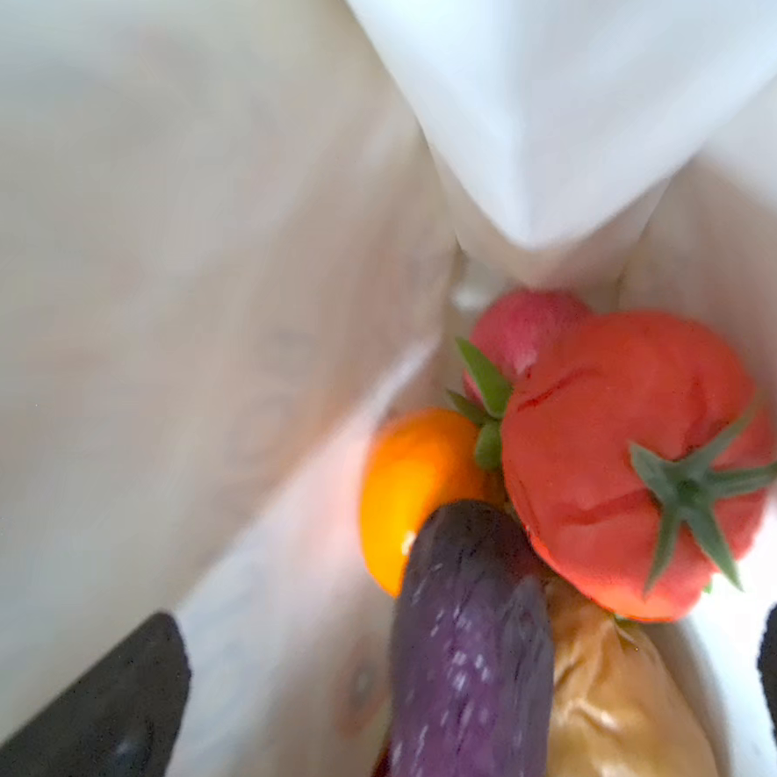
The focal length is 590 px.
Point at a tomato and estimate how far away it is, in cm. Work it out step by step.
Position in the image: (419, 473)
Edges: (362, 543), (469, 422)
Apparent size = sqrt((469 - 362)^2 + (543 - 422)^2) = 162 px
Physical size: about 5.0 cm
Distance = focal length * physical size / apparent size = 590 * 5.0 / 162 = 18.2 cm
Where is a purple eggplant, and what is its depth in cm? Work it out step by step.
Position in the image: (471, 623)
Edges: (391, 676), (552, 677)
Apparent size = sqrt((552 - 391)^2 + (677 - 676)^2) = 161 px
Physical size: about 3.9 cm
Distance = focal length * physical size / apparent size = 590 * 3.9 / 161 = 14.3 cm
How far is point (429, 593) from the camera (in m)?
0.149
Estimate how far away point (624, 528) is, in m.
0.140
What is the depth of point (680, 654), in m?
0.182
